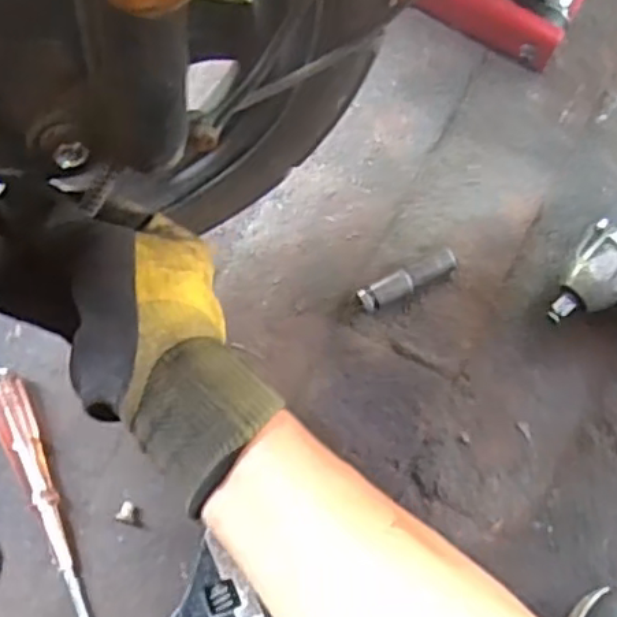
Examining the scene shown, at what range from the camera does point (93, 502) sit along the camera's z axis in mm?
592

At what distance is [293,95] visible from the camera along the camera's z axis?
44.5 cm

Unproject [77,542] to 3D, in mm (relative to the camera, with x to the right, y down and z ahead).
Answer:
(-170, 173, 586)

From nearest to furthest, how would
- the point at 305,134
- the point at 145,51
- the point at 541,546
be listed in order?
the point at 145,51 < the point at 305,134 < the point at 541,546

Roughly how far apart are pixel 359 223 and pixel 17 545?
351 millimetres

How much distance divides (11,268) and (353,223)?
11.21 inches

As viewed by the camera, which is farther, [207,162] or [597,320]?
[597,320]

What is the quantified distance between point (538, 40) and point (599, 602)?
42.9 cm

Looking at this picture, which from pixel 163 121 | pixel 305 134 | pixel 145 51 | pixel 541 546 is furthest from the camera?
pixel 541 546

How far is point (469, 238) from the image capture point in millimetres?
612

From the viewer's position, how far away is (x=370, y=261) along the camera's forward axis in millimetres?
613

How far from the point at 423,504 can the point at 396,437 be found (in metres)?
0.055

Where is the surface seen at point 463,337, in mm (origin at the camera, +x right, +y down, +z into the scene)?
(121, 22, 603)

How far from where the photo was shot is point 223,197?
1.644 ft

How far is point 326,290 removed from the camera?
61.2 centimetres

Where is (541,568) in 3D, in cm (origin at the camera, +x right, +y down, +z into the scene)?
(17.5, 19.6, 56.9)

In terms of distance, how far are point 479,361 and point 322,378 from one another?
0.123m

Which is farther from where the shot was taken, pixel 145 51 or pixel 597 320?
pixel 597 320

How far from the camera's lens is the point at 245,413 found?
0.344 metres

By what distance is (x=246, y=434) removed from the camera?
1.113 ft

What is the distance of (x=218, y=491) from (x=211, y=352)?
63 millimetres

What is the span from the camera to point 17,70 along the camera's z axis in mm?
341
